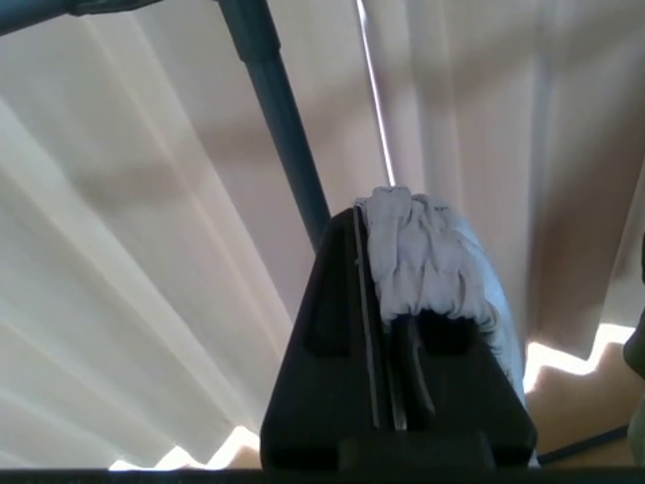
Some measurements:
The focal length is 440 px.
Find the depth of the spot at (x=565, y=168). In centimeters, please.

59.6

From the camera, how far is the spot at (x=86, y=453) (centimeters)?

99.9

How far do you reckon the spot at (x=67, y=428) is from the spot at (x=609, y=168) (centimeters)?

109.0

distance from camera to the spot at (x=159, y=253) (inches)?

23.6

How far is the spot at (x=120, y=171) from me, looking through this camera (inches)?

19.8

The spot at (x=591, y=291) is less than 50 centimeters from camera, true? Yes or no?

no

